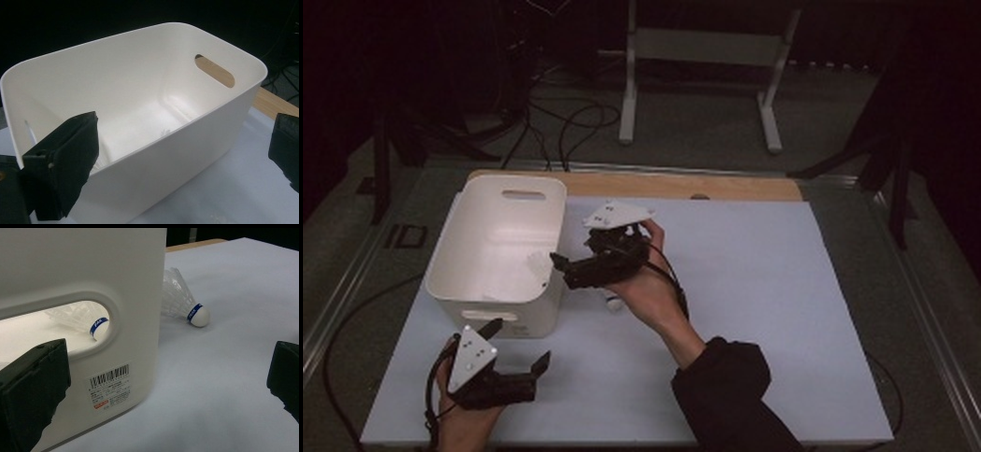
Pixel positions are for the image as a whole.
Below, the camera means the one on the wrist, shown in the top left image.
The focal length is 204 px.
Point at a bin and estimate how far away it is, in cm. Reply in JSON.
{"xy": [129, 35], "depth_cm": 29.2}
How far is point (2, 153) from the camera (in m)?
0.31
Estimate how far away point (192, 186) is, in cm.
28.0
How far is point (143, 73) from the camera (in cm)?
34.8
